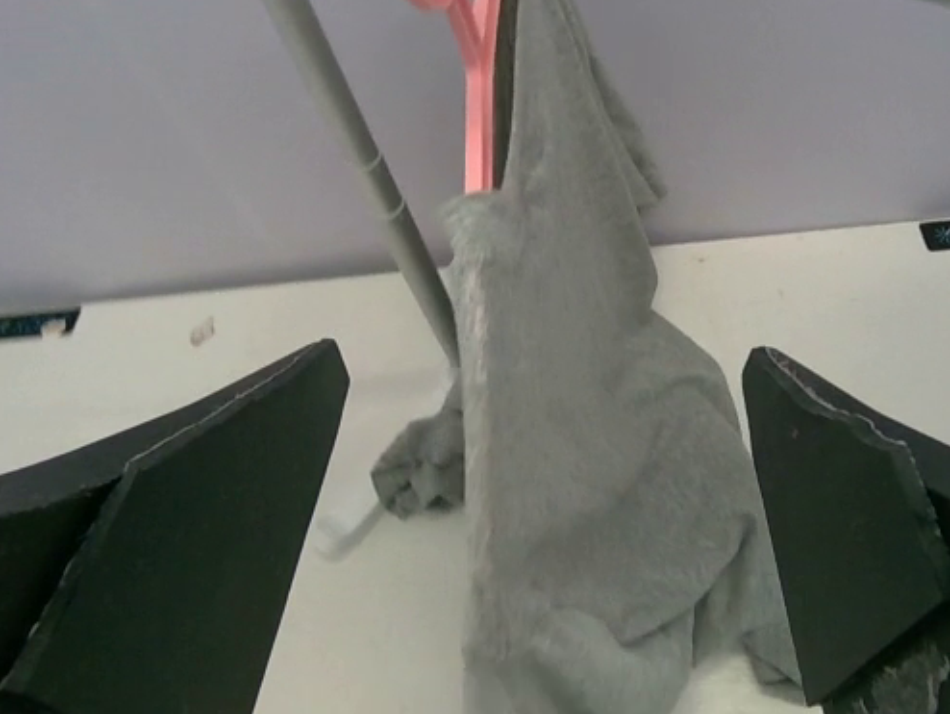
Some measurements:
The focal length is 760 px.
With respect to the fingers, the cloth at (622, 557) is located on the right.
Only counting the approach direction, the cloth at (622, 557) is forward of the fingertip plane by 3 in.
